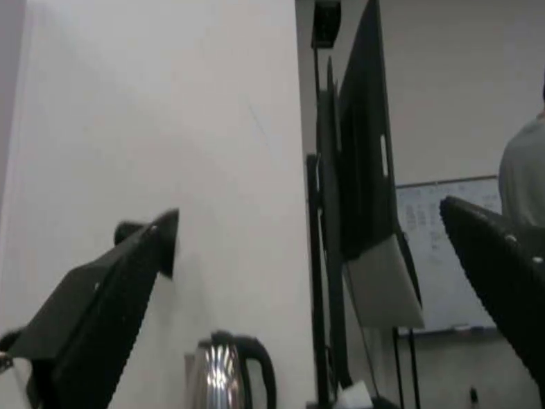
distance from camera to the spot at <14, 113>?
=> Approx. 3.5 feet
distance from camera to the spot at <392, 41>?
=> Approx. 11.5 feet
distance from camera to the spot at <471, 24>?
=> Approx. 11.4 feet
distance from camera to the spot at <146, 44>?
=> Approx. 3.5 feet
